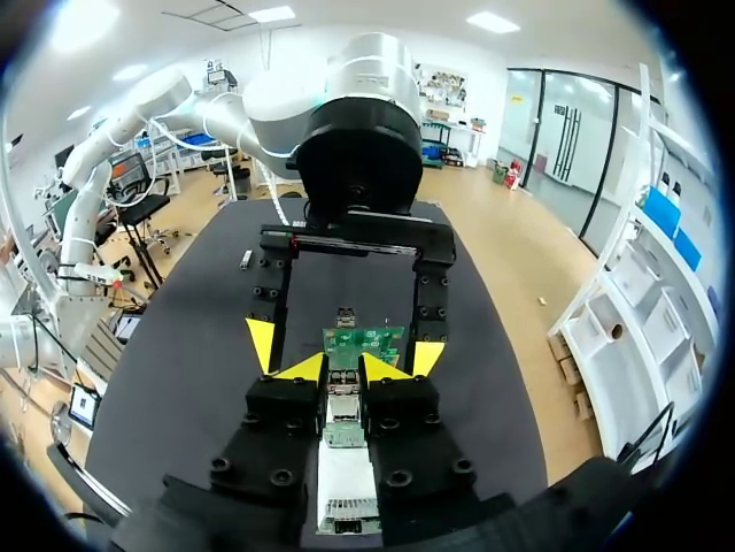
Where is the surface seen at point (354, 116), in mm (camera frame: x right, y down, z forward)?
(1, -68, 94)

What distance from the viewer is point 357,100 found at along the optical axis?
0.321 ft

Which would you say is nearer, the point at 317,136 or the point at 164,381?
the point at 317,136

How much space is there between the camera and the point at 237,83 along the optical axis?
2875 millimetres

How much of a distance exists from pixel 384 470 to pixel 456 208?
2.699 metres

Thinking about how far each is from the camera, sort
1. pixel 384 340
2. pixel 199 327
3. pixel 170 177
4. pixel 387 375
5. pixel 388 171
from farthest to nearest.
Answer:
pixel 170 177
pixel 199 327
pixel 384 340
pixel 388 171
pixel 387 375

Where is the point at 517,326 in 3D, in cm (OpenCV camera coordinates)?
(103.7, 36.5, 124.1)

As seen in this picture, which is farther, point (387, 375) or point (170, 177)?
point (170, 177)

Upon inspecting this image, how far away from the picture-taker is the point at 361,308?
0.391 meters

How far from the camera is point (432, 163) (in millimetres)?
3476

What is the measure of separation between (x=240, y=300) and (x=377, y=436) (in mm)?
391

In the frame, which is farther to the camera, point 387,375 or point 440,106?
point 440,106

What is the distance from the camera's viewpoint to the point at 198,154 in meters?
3.635

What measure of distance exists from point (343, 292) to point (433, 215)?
37.7 centimetres

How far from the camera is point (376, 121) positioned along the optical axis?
94mm

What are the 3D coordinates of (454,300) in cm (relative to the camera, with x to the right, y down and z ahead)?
(18.1, 5.8, 40.4)

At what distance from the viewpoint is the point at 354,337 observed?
0.624 ft

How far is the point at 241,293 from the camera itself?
0.407 m

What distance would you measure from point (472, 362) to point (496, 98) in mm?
4916

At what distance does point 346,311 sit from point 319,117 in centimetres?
13.8

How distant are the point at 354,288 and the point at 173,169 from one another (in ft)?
13.615

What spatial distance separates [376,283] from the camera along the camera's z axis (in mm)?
435

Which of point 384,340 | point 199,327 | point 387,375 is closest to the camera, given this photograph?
point 387,375
